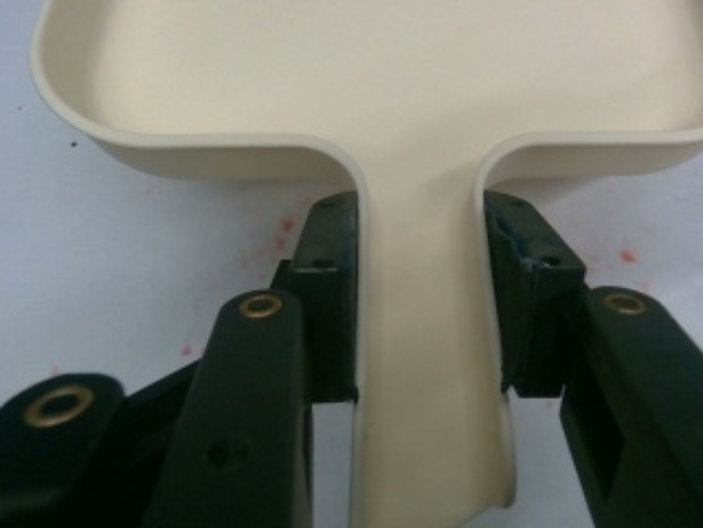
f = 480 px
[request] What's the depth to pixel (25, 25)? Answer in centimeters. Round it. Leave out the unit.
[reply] 19
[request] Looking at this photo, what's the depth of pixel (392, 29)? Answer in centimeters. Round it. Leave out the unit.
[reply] 13
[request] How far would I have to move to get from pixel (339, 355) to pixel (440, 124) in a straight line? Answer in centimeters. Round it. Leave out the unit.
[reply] 7
